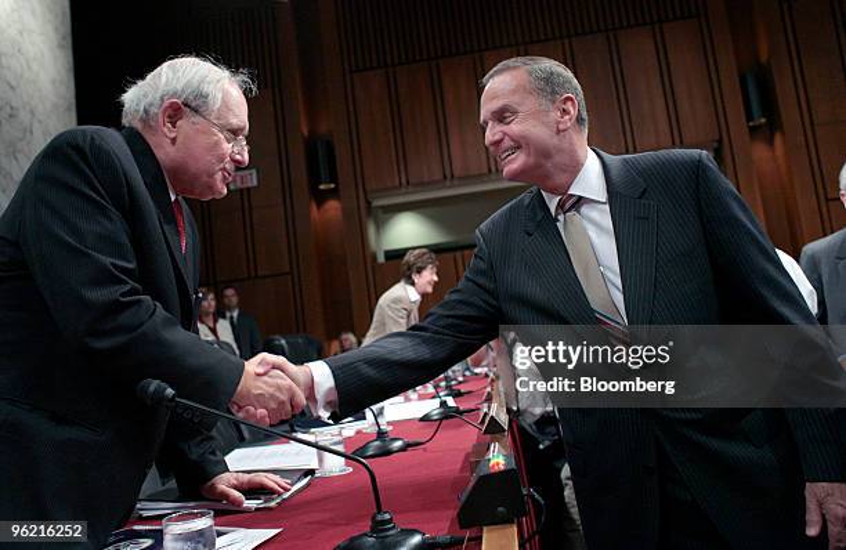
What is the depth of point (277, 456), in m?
1.815
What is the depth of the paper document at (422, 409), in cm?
265.6
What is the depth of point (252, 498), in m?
1.323
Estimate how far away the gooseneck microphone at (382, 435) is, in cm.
172.2
